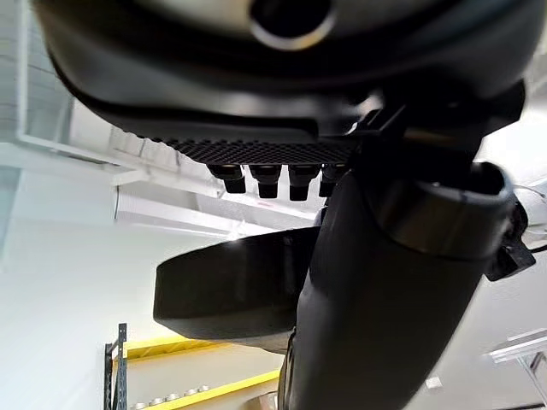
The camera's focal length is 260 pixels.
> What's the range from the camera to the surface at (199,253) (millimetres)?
Approx. 130 millimetres.
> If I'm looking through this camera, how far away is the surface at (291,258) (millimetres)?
Approx. 125 millimetres.
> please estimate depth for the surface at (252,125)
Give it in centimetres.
Approx. 6.2 centimetres.
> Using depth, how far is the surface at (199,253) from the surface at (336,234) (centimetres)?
Approx. 8.4 centimetres.
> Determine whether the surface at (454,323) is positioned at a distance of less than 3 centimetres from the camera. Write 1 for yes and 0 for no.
0
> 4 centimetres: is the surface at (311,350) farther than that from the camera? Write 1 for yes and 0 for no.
1
